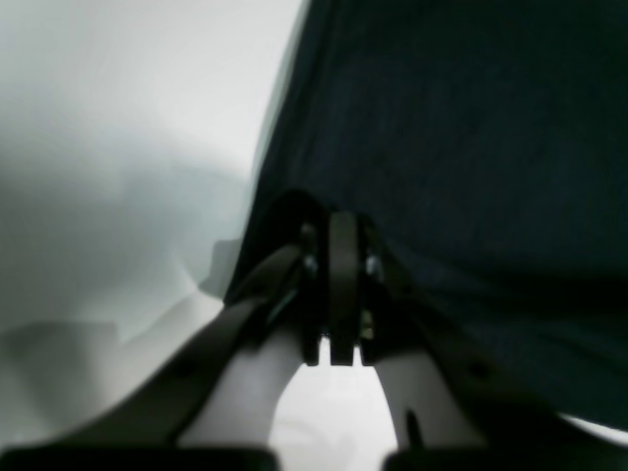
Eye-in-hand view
Estimate how far from the lens the spot at (625,149) is. (in millimeters) A rough figure will do. Write numbers in words.
One hundred ninety-two millimetres.
Is the gap between the camera and the spot at (174,226) smaller than 100 millimetres?
No.
Under 300 millimetres from the camera, the spot at (207,245)?
Yes.
The spot at (176,303) or the spot at (551,23), farther from camera?
The spot at (551,23).
From where this photo was taken, how far away is the spot at (564,184) in millimeters? A rough figure will do. Write numbers in words.
One hundred eighty-nine millimetres.
